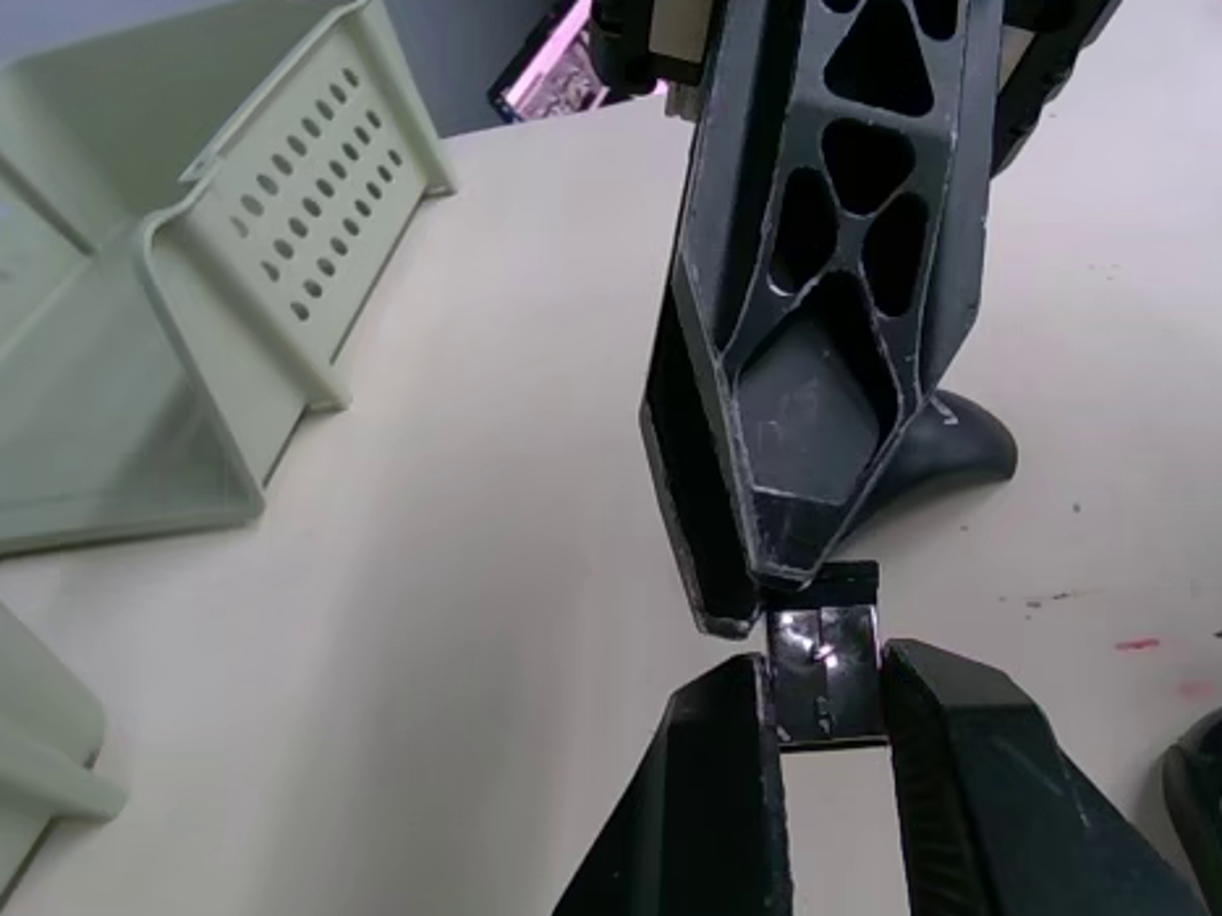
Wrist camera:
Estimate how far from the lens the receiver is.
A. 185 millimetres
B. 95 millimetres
B.
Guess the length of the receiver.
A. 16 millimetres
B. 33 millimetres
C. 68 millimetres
A.
